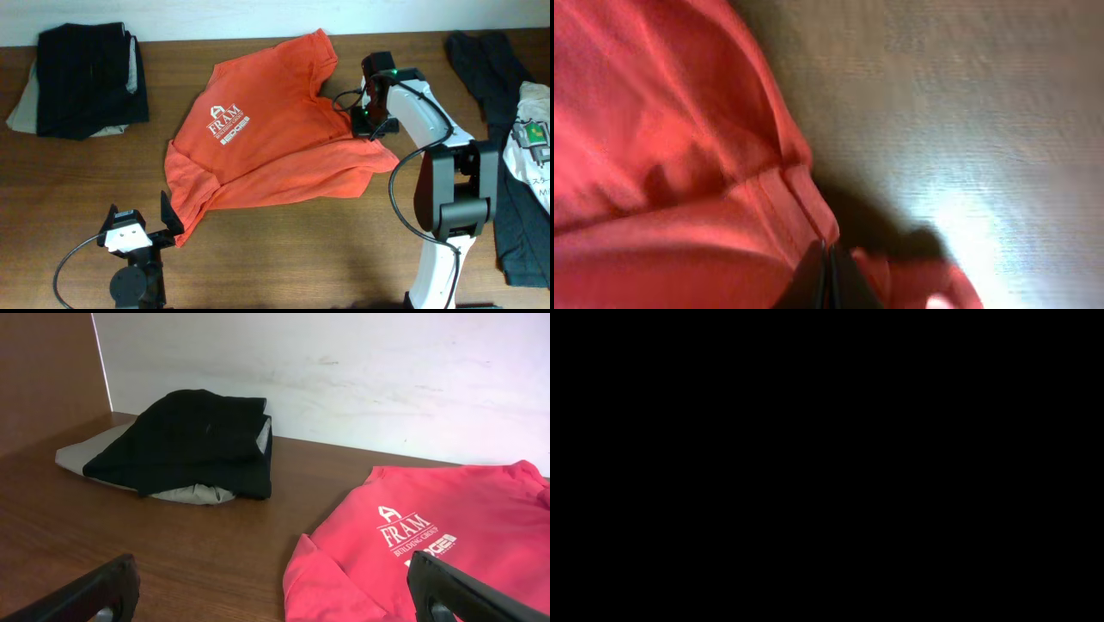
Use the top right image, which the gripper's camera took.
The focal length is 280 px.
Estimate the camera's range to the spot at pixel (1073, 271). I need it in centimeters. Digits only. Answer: 14.7
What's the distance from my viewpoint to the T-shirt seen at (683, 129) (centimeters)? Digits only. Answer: 11.8
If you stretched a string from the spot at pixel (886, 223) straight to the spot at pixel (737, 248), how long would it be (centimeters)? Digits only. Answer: 7.2
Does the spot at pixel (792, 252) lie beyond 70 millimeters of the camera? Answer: Yep
